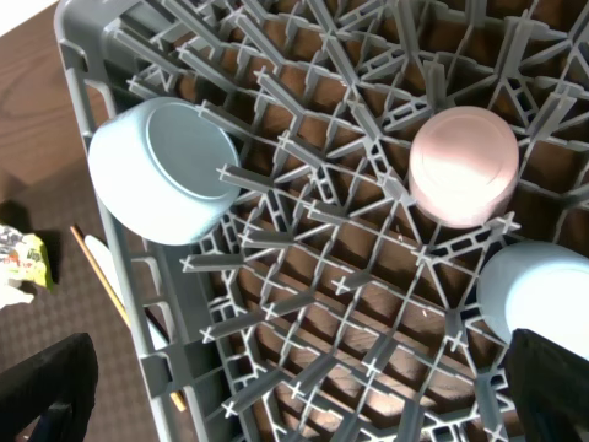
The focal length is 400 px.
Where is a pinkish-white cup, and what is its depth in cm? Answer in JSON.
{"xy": [464, 145], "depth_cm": 21.8}
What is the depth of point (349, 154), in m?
0.345
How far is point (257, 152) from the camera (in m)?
0.378
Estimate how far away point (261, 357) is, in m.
0.366
